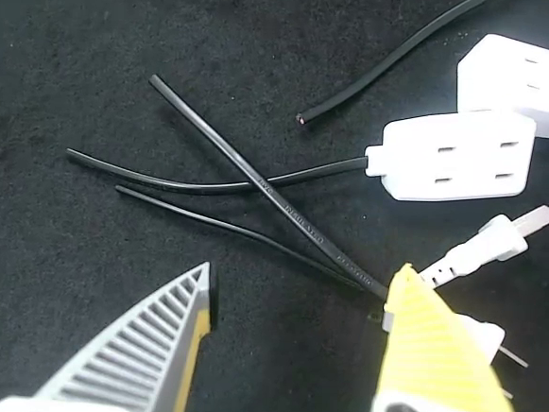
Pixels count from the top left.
More than 1.6 centimeters wide: is that true of the white outlet socket located at (x=454, y=157)? (yes/no)
yes

